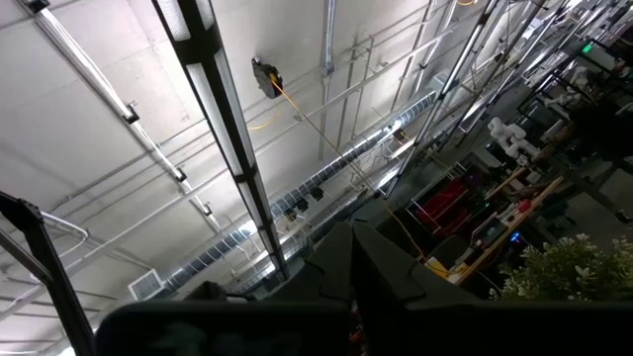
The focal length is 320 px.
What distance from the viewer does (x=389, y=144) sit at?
525.5 cm

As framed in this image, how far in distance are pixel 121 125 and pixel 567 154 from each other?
455.3cm

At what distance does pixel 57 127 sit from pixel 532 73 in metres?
5.673

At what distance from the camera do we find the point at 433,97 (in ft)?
16.180

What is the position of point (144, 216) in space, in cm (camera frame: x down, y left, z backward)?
(37.2, 175.6, -322.5)

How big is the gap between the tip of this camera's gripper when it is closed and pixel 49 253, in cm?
95.1

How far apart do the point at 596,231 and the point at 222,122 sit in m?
3.740

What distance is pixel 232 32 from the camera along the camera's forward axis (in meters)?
2.332

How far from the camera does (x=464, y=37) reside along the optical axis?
4.517 meters

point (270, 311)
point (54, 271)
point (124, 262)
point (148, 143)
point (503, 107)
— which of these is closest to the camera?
point (270, 311)

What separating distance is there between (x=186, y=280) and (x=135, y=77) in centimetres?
287.1

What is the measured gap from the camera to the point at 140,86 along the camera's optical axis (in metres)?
2.227

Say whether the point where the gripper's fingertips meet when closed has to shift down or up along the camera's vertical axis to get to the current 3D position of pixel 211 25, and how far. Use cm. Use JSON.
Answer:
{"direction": "up", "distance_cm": 64.6}

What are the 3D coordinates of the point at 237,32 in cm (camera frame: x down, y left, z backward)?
(-109.3, 59.4, -236.0)

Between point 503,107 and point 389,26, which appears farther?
point 503,107

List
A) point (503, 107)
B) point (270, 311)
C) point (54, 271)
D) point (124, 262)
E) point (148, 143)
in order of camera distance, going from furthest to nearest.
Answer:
point (503, 107)
point (124, 262)
point (148, 143)
point (54, 271)
point (270, 311)

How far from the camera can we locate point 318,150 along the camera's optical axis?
4.426 m

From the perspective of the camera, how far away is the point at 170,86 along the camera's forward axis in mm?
2368

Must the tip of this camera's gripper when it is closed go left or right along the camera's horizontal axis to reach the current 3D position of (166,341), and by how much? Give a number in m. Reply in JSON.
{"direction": "left", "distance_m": 0.028}

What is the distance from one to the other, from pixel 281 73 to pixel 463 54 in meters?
2.769

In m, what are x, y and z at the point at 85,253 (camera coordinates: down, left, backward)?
(0.717, 2.243, -3.054)

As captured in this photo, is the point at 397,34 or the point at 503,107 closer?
the point at 397,34

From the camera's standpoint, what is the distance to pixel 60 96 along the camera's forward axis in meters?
1.950

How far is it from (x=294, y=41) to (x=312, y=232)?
10.583ft

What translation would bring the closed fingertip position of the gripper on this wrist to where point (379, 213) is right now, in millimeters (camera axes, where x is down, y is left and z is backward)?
(545, -1015, -5235)

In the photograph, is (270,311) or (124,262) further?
(124,262)

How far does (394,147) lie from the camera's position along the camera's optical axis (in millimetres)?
5295
